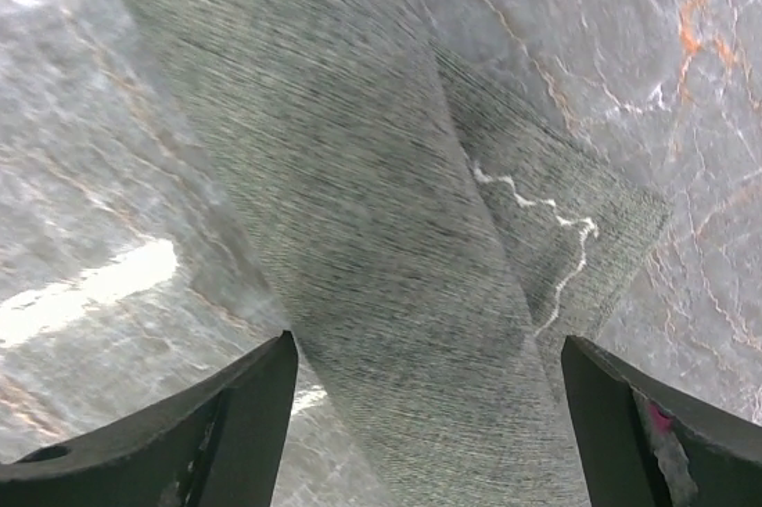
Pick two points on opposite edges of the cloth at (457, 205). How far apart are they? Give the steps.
True size ≈ 10.6 cm
Opposite edges: (281, 299), (575, 144)
Size in the image = √((575 - 281)² + (299 - 144)²) = 332 px
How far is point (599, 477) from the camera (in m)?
0.12
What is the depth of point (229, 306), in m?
0.17
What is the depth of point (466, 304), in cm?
15.6
